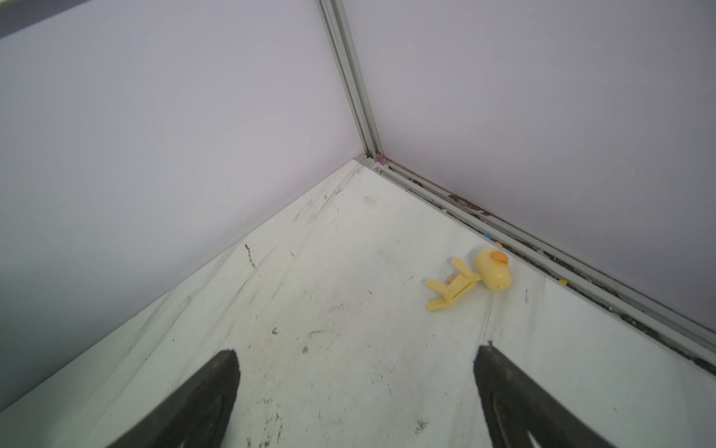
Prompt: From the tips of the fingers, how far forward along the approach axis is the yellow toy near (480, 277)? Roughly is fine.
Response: Approximately 154 mm

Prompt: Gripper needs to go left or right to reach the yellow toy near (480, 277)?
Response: Right

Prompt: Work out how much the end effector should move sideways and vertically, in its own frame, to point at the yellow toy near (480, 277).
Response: 141 mm right / 91 mm down

